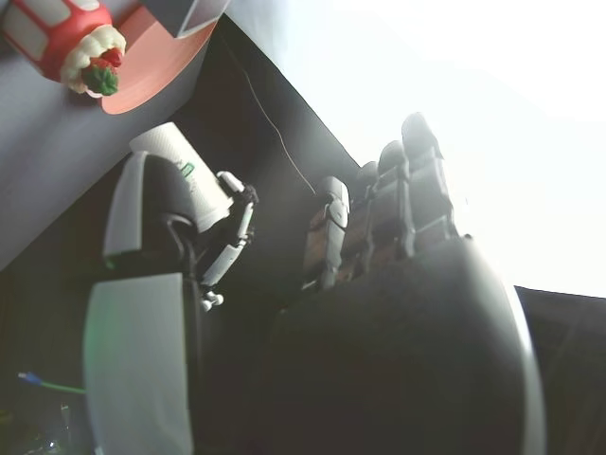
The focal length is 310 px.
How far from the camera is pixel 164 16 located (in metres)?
0.138
